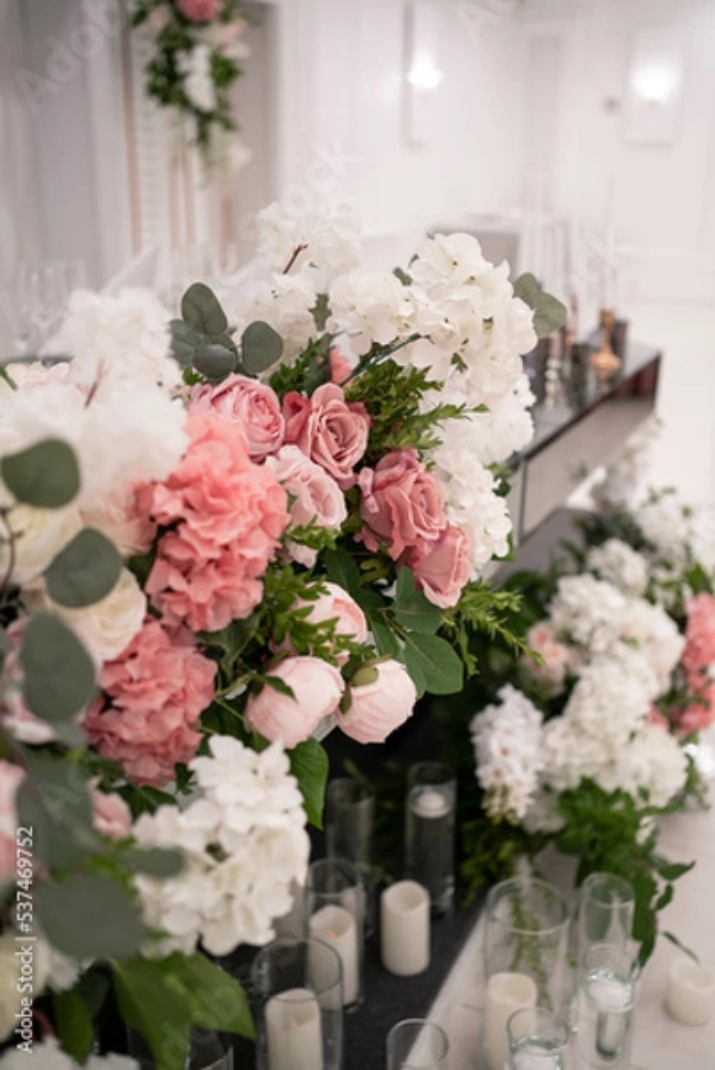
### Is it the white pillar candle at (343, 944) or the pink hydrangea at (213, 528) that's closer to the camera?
The pink hydrangea

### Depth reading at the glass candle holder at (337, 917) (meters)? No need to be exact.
1.8 m

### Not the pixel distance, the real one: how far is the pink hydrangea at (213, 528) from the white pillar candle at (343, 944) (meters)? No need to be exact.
0.9 m

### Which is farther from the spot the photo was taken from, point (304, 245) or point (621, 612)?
Point (621, 612)

